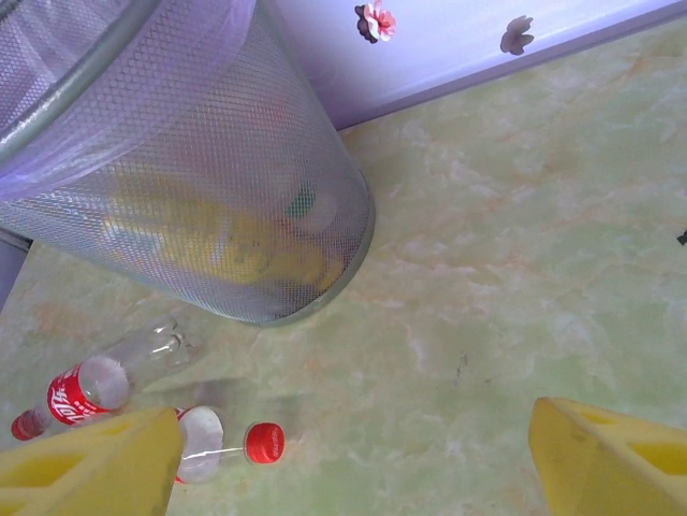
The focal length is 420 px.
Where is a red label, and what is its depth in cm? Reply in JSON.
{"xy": [70, 405], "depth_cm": 42.3}
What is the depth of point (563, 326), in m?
0.306
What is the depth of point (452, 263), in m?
0.367
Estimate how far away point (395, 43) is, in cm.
43.6
